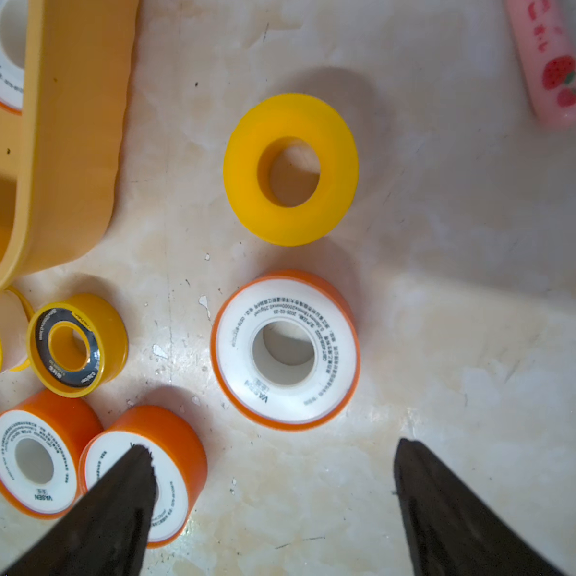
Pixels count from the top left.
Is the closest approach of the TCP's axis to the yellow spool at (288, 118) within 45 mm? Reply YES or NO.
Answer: NO.
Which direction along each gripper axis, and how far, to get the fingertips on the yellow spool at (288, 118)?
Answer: Right by 4 mm; up by 83 mm; forward by 85 mm.
